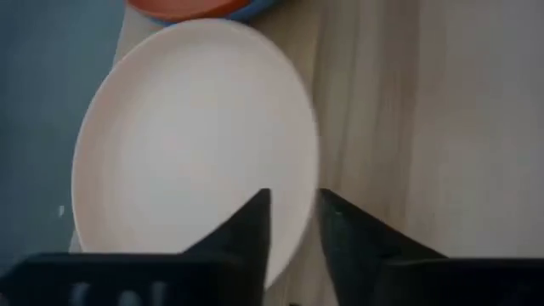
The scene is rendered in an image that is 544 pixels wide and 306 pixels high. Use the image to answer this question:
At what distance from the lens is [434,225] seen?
0.182m

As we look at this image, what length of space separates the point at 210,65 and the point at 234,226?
5.92 inches

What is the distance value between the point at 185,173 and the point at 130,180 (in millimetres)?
46

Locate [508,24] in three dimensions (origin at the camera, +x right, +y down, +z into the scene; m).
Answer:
(0.164, -0.092, 0.191)

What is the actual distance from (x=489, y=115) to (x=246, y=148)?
16.6 centimetres

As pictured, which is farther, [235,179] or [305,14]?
[305,14]

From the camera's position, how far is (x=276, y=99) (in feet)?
0.585

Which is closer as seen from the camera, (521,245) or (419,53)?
(521,245)

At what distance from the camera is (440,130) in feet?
0.628

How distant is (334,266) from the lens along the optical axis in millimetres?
86

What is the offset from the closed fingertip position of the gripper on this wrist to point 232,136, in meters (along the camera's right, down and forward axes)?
(-0.039, -0.032, 0.083)

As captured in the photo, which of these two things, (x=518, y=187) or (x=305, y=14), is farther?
(x=305, y=14)

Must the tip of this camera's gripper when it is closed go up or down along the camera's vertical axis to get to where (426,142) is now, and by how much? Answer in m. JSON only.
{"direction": "up", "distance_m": 0.028}

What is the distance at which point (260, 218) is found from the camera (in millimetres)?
80

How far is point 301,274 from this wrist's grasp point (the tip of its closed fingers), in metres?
0.116

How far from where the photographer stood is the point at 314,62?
23.0cm

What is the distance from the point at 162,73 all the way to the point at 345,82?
141 mm

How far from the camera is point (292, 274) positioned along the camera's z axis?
0.204m

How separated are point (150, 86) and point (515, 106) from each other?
10.10 inches

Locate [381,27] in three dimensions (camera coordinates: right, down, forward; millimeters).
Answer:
(86, -102, 218)

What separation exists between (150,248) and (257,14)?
193 millimetres

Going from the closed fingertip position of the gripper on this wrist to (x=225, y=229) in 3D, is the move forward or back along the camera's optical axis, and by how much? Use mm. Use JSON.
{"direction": "back", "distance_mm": 39}

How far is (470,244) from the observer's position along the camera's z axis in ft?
0.572

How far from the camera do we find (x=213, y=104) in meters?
0.199

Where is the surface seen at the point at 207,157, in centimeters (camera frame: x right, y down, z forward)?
(-4.7, 0.2, 19.6)
